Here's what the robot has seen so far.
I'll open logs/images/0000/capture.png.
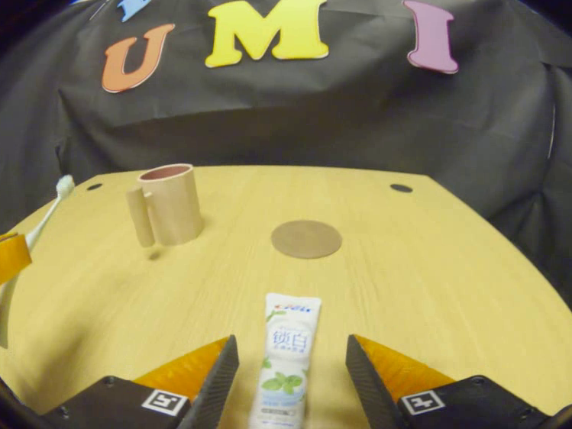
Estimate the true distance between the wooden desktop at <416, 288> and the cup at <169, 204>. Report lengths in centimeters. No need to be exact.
They're about 29 cm apart.

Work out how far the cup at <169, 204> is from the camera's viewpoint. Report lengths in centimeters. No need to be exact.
The cup at <169, 204> sits about 26 cm away.

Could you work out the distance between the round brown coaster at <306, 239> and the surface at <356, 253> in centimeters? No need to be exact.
~7 cm

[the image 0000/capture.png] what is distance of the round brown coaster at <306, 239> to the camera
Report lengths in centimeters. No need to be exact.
31 cm from the camera.

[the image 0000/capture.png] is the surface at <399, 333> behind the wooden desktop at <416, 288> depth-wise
No.

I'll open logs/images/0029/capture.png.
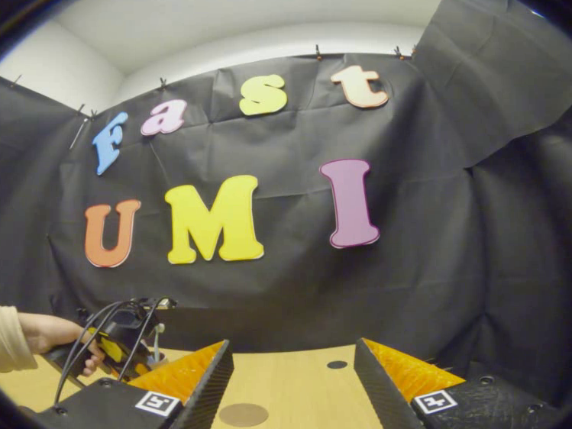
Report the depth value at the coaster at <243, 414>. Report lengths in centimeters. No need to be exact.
Around 30 cm.

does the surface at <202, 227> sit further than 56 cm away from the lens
Yes.

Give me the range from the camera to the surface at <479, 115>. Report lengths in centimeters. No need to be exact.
Its depth is about 52 cm.

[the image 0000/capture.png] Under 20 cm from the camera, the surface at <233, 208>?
No.

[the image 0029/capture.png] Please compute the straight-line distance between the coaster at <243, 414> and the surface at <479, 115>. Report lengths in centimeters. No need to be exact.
About 106 cm.

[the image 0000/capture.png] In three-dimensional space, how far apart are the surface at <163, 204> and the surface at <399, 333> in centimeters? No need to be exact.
About 28 cm, straight-line.

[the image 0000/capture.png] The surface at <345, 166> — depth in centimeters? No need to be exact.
The depth is 65 cm.

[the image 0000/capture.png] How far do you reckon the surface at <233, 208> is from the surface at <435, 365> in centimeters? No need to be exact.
Somewhere around 37 cm.

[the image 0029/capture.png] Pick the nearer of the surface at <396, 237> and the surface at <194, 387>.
The surface at <194, 387> is the nearer one.

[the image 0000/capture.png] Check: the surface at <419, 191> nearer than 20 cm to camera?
No.

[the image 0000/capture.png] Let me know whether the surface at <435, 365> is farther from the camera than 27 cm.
No.

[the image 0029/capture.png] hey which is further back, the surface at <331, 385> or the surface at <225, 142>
The surface at <225, 142> is further.

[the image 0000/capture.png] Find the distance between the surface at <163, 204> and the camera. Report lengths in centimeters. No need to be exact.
Looks like 26 cm.

